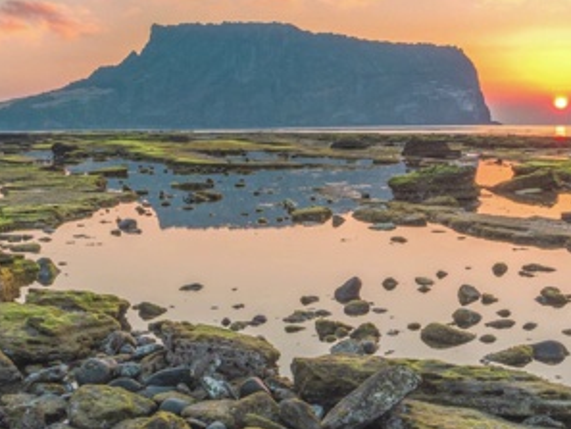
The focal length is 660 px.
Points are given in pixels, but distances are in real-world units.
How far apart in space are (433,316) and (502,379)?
8.61 m

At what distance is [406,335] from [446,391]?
6.39 meters

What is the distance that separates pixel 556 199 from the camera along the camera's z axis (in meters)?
64.0

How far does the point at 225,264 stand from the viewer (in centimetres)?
3535

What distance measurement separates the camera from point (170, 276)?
33121 millimetres

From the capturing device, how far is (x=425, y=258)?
118 feet

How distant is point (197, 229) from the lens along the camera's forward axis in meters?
47.0

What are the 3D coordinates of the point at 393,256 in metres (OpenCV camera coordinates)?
(6.01, 2.36, 36.41)

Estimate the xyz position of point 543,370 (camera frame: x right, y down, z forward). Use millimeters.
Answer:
(7804, 4732, 19346)

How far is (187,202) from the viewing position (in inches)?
2396

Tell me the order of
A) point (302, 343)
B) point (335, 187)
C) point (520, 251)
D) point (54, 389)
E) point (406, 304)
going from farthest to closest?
point (335, 187)
point (520, 251)
point (406, 304)
point (302, 343)
point (54, 389)

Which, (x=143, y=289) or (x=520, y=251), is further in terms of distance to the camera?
(x=520, y=251)

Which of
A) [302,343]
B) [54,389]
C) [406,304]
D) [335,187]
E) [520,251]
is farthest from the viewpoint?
[335,187]

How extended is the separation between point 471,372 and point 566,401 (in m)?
2.44

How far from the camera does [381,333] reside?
23099 millimetres

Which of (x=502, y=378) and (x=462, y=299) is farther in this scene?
(x=462, y=299)

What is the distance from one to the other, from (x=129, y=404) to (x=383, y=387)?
21.0 feet

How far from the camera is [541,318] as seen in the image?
2445 centimetres

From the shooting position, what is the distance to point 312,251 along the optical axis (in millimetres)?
38287

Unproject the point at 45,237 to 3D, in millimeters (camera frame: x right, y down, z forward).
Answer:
(-15022, 1483, 44148)

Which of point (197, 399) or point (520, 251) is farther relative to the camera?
point (520, 251)

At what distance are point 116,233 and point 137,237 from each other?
6.60 ft

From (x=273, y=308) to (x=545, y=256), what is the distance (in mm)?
17679
